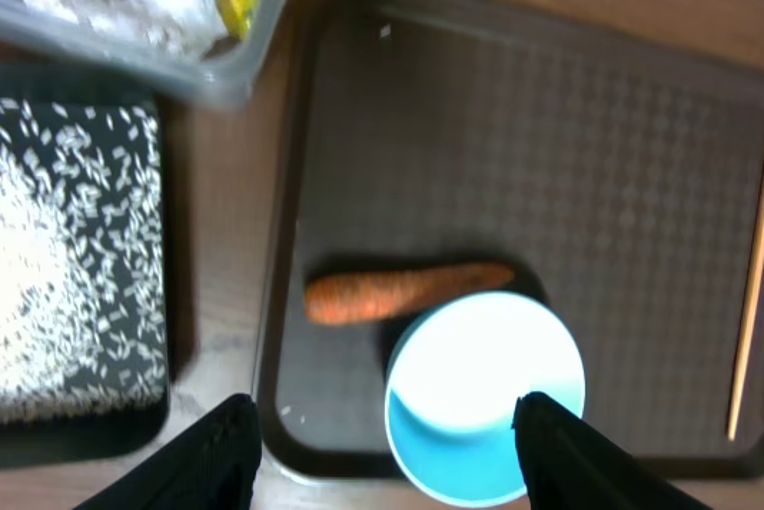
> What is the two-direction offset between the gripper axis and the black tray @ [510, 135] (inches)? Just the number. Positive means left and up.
(-3.2, 0.3)
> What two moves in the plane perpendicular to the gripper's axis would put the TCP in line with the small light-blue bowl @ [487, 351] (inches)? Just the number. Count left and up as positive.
(-2.7, -4.7)
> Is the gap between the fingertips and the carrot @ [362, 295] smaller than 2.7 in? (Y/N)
N
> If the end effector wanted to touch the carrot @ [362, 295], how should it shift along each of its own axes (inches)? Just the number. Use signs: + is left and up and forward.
(0.5, -2.5, 6.0)
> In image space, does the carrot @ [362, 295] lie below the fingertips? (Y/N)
N
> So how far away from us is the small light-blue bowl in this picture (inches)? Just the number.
12.0
